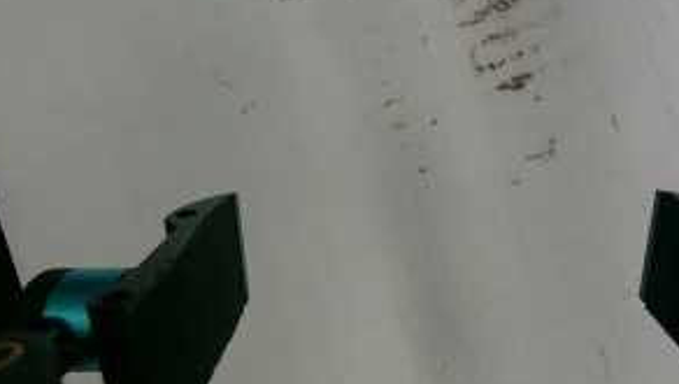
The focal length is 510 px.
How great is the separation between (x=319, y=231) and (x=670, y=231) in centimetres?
15.7

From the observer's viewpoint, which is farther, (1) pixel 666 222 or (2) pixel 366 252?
(2) pixel 366 252

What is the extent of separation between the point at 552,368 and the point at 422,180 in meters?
0.102

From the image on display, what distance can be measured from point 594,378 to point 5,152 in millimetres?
284

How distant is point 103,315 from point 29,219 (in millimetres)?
209

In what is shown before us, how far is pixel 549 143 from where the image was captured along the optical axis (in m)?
0.217

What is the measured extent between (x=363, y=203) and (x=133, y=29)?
0.130 meters

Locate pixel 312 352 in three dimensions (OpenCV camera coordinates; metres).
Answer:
(-0.011, 0.072, 0.229)

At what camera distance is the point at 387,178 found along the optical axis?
0.225 metres

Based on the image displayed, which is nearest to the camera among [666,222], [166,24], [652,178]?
[666,222]

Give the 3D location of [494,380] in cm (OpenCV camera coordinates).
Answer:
(6.9, 8.4, 22.0)

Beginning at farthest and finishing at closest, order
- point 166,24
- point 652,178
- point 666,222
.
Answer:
1. point 166,24
2. point 652,178
3. point 666,222

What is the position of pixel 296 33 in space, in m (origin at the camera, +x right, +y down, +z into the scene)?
(-0.019, -0.071, 0.229)

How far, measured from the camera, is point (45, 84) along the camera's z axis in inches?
9.51

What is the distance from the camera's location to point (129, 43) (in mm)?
237

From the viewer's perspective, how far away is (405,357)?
8.84 inches

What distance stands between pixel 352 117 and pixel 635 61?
0.129m

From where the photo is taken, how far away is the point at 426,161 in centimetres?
22.3

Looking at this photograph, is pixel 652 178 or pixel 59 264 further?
pixel 59 264

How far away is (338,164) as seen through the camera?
0.227 metres

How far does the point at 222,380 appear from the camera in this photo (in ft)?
0.768

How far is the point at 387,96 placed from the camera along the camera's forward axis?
0.224 meters

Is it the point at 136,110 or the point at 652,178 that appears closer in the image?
the point at 652,178
